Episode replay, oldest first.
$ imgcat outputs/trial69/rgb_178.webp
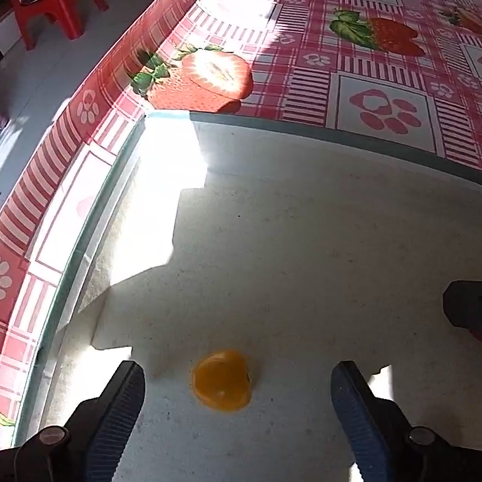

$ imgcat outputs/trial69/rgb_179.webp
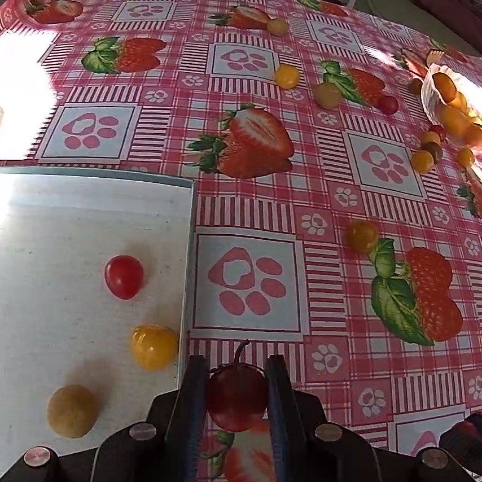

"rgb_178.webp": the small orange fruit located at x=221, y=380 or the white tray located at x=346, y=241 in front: the small orange fruit
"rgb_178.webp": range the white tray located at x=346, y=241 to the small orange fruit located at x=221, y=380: 83 mm
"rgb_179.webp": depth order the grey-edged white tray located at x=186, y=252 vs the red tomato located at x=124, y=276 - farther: the grey-edged white tray
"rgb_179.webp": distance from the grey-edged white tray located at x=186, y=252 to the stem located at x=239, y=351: 67 mm
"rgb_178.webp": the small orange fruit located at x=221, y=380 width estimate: 21 mm
